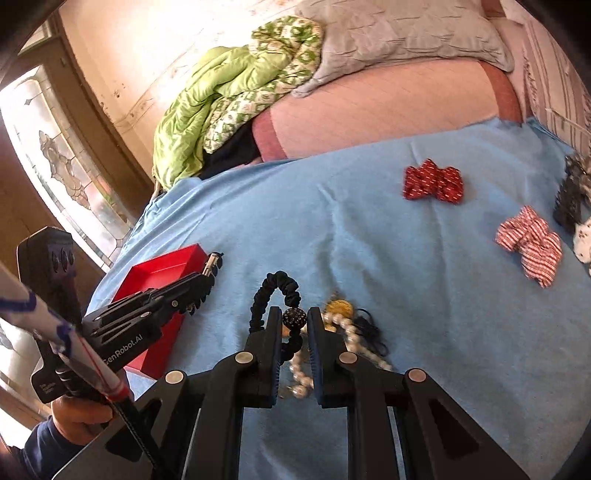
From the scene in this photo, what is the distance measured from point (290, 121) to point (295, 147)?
0.08 m

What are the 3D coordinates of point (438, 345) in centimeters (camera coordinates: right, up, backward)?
(12.1, -7.5, -14.8)

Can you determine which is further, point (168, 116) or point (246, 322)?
point (168, 116)

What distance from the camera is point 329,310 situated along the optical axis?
21.8 cm

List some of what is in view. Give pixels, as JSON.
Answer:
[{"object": "black hair tie", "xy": [275, 283]}]

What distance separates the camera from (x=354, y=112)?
47.1 centimetres

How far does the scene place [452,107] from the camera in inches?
14.16

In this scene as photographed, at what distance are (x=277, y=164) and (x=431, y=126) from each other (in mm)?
434

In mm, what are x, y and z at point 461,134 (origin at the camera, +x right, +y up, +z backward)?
(386, 274, -352)

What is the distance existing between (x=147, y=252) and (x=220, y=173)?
0.36 metres

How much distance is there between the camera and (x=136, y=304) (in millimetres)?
164

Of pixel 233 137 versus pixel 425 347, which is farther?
pixel 233 137

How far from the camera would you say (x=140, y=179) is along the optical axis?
108.2 cm

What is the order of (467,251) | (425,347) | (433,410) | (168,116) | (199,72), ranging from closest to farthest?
1. (433,410)
2. (425,347)
3. (467,251)
4. (199,72)
5. (168,116)

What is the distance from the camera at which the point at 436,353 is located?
0.14 metres

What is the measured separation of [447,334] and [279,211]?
1.090 feet

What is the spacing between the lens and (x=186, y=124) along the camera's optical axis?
647mm

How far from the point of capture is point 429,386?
2.15 inches
